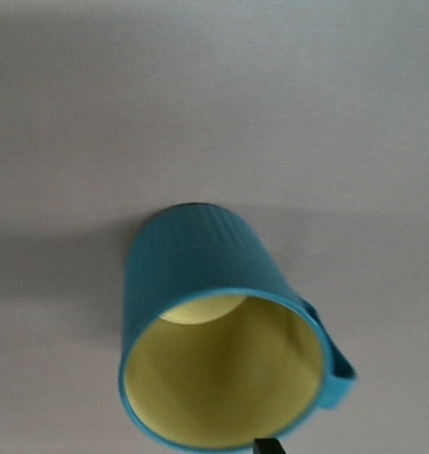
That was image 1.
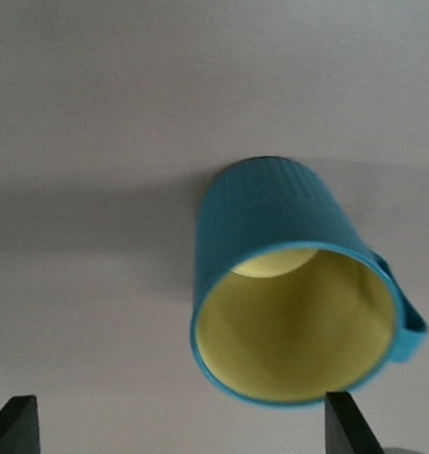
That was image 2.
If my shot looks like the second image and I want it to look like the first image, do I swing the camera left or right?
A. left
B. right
B
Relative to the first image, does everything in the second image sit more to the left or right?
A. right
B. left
A
